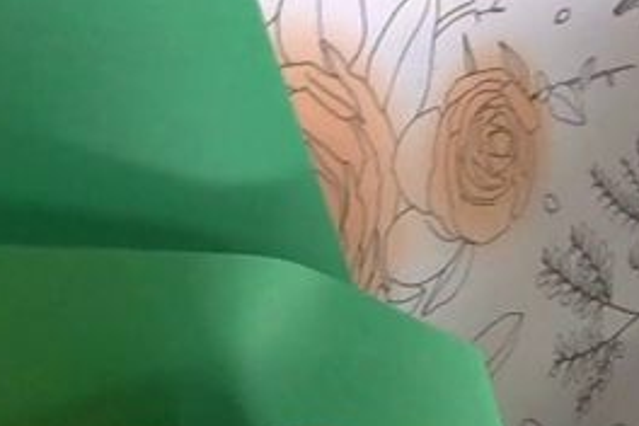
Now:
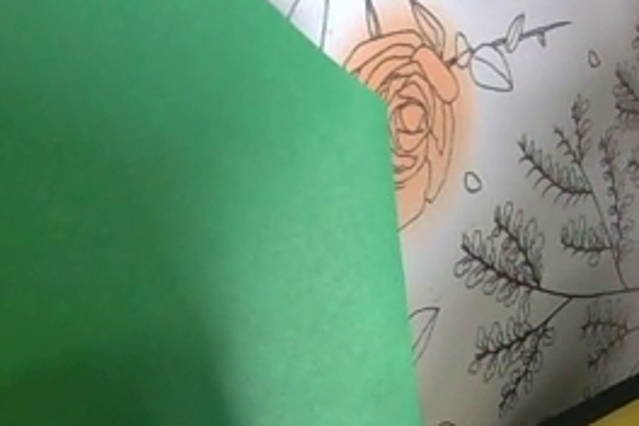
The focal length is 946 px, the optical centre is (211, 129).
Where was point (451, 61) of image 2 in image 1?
[533, 96]
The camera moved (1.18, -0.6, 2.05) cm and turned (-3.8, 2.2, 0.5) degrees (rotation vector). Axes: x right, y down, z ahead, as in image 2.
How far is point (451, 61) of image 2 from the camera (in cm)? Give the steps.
In image 1: (533, 96)
Lens distortion: small
Corrected for the turn = (533, 96) rotated by (3.8, -2.2, -0.5) degrees = (494, 31)
Shift in x = 494 - 451 = 43 px
Pixels from centre = 494 - 211 = 283 px
Depth = (focal length * move right - pixels from centre * move ahead) / shift = (946 * 1.18 - 283 * 2.05) / 43 = (1116.28 - 580.15) / 43 = 536.13 / 43 = 12.5 cm
